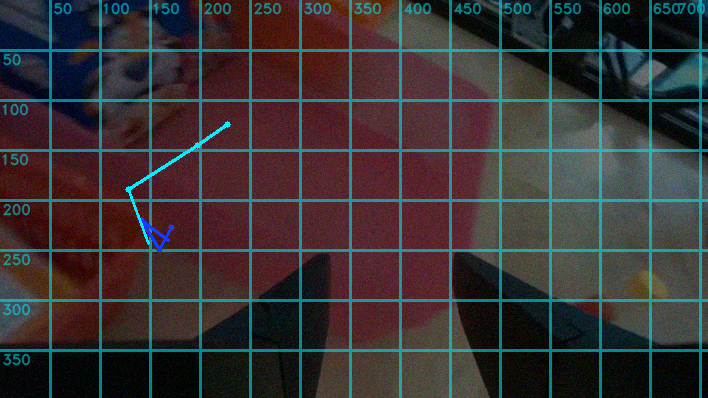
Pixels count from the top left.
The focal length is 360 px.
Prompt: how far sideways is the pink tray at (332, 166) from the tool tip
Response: The arm's lateral step to align the jaws with the pink tray at (332, 166) is 1.1 inches to the left.

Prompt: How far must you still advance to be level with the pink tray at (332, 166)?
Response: Along the tool axis, the pink tray at (332, 166) sits beyond the tool tip by 5.8 inches.

